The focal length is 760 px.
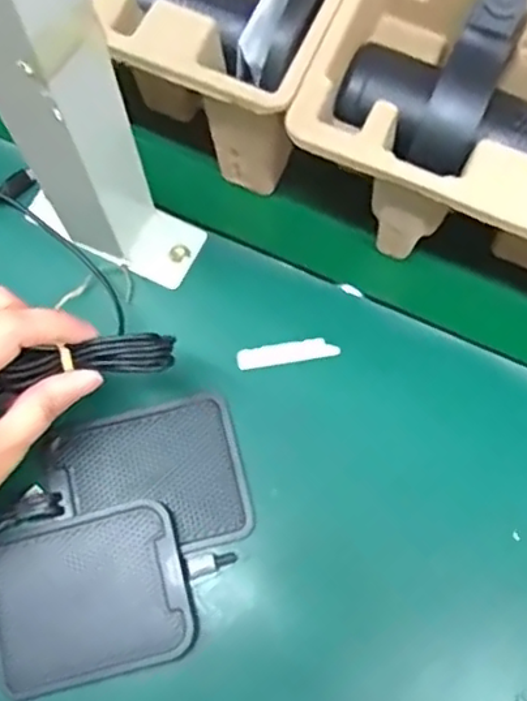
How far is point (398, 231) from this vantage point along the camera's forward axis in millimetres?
408

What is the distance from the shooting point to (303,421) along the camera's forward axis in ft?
1.444

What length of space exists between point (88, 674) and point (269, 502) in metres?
0.137

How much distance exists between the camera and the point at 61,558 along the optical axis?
0.380 meters

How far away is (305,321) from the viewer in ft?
1.427

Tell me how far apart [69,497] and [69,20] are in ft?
0.746

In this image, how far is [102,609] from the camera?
371 mm

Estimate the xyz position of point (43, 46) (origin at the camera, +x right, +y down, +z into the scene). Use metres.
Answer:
(-0.076, -0.105, 0.271)

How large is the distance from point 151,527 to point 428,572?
174 mm

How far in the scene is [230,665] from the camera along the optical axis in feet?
1.400

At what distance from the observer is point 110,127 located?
35.7 centimetres

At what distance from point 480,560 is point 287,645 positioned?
125mm

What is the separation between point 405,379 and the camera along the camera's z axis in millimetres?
439

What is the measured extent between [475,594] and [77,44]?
1.170ft

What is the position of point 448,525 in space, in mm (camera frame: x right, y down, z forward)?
(111, 106, 448)

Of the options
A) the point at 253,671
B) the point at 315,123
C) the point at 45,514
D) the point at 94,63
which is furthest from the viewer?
the point at 253,671

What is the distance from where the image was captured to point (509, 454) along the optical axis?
442 millimetres

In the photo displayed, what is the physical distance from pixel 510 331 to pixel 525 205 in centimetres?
14.8

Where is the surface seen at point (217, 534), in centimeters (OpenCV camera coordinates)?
(-2.4, 9.6, 38.9)

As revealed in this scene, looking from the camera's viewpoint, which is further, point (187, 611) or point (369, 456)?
point (369, 456)

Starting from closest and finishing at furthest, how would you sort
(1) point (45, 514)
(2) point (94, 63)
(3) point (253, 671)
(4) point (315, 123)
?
(2) point (94, 63) → (4) point (315, 123) → (1) point (45, 514) → (3) point (253, 671)

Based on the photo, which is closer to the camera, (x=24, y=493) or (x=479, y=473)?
(x=24, y=493)

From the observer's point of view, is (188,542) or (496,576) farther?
(496,576)
